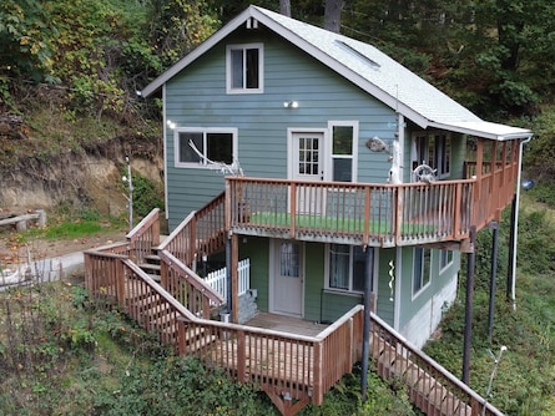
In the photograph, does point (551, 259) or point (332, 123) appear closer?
point (332, 123)

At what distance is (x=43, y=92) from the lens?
14972 millimetres

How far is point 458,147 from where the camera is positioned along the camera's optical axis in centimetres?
1480

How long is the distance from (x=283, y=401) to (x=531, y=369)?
22.0 feet

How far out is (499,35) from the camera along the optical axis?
79.6 feet

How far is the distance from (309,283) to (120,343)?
4512 millimetres

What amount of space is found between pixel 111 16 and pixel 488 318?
50.7 feet

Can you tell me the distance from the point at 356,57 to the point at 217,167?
14.0 ft

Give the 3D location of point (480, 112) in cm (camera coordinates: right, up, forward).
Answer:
(985, 462, 2452)

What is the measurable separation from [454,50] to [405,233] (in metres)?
21.2

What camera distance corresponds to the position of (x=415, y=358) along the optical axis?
9848 mm

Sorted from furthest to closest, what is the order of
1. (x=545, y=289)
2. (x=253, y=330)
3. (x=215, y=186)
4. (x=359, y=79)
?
(x=545, y=289) → (x=215, y=186) → (x=359, y=79) → (x=253, y=330)

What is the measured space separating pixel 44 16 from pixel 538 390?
48.4 ft

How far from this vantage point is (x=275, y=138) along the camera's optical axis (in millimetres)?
11661

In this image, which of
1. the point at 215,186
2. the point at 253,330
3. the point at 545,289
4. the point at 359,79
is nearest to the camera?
the point at 253,330

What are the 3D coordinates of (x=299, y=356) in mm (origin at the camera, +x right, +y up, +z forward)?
(377, -2481, 8462)

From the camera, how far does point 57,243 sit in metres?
12.2

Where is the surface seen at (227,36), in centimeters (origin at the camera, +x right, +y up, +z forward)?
(-114, 394, 1179)

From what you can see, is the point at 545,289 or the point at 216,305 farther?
the point at 545,289

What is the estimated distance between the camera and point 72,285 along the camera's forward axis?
9721 mm

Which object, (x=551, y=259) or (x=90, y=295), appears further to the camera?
(x=551, y=259)

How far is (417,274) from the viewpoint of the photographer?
12.1 metres

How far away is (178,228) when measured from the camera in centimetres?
1092
